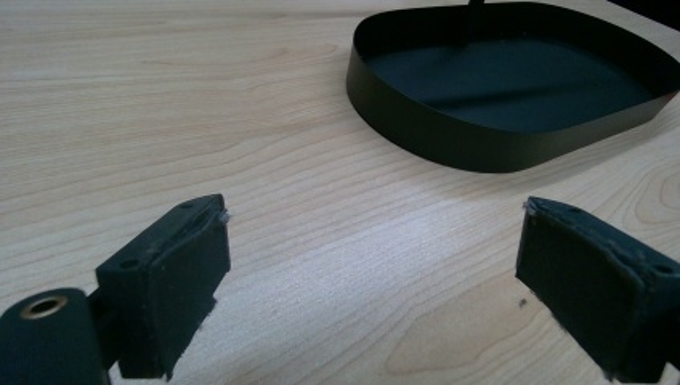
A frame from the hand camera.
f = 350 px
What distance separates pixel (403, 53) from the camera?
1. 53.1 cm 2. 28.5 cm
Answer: 2.
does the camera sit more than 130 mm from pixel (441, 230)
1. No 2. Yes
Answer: 2.
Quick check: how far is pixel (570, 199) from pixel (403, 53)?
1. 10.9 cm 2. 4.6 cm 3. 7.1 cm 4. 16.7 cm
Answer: 4.
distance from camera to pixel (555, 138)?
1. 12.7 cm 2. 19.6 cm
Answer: 2.
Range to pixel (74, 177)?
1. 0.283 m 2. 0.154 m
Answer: 2.
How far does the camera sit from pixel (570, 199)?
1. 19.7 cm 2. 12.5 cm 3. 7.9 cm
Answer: 1.
